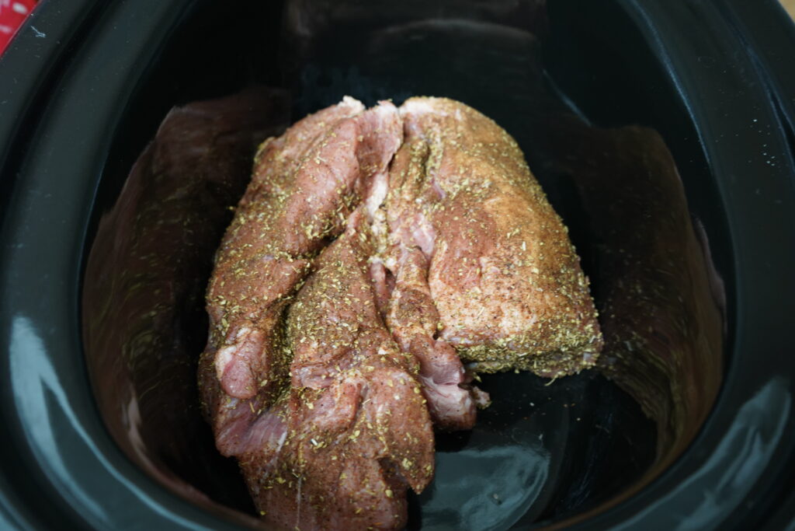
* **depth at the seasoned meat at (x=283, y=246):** 0.446 m
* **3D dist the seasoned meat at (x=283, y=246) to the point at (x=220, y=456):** 0.092 m
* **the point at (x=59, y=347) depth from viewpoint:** 0.350 m
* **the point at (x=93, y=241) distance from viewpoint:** 0.375 m
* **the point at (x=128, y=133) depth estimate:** 0.402 m
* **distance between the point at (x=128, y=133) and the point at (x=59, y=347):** 0.095 m
